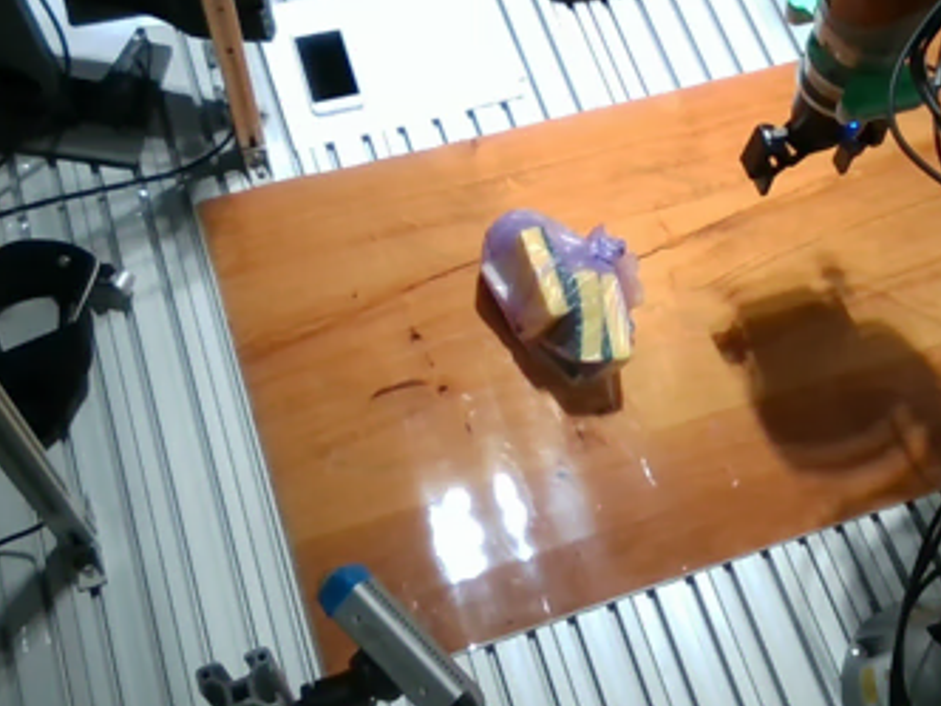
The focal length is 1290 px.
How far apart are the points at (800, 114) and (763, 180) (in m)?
0.10
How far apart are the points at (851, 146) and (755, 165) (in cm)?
10.2
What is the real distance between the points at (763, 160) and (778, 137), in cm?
3.3
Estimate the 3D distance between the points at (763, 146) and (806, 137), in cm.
4.3
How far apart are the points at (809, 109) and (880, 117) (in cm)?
10.4
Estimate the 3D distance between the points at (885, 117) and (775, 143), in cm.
12.2
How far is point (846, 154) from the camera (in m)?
1.34
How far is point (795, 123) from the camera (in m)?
1.25
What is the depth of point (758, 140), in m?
1.26
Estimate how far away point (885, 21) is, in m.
1.05
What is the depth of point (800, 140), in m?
1.26
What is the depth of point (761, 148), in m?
1.26
